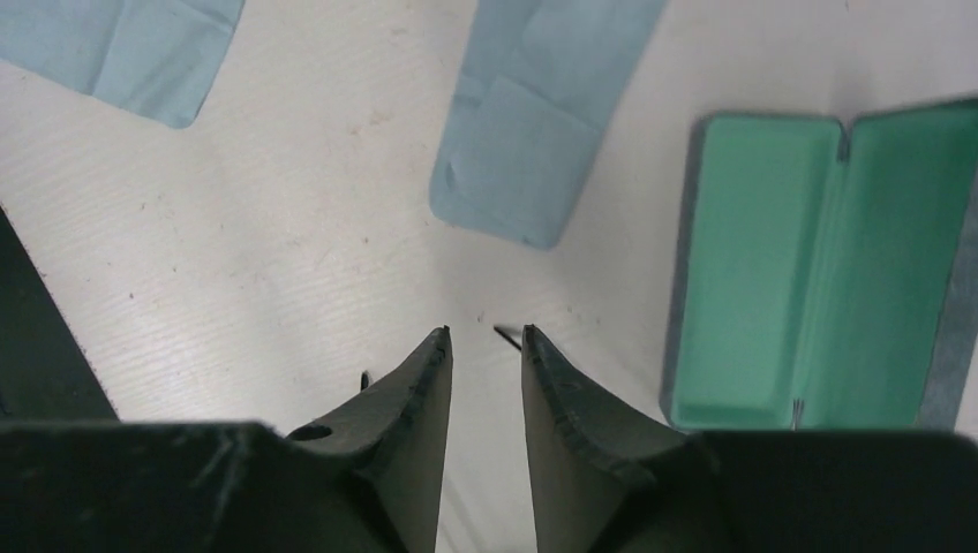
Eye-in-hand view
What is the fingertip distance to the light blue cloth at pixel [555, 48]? 6.3 in.
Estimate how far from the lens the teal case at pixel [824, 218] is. 9.4 in.
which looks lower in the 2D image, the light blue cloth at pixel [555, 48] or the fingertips The fingertips.
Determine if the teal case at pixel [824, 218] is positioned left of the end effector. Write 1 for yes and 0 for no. 0
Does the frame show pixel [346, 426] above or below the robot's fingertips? Below.
